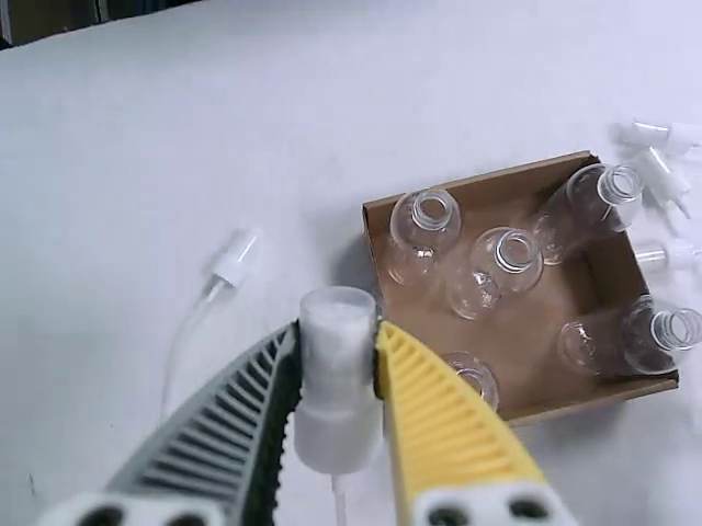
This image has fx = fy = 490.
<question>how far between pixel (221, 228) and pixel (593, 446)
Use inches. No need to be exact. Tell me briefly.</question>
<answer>I get 12 inches.</answer>
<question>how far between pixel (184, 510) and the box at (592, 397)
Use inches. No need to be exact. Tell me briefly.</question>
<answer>I get 12 inches.</answer>
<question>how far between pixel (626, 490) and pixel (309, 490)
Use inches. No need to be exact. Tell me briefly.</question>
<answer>I get 8 inches.</answer>
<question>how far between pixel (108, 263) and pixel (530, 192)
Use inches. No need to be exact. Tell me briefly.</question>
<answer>I get 13 inches.</answer>
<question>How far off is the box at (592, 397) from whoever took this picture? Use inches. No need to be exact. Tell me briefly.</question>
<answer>12 inches.</answer>
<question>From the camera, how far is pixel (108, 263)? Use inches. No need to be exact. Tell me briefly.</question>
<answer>Pixel (108, 263) sits about 15 inches away.</answer>
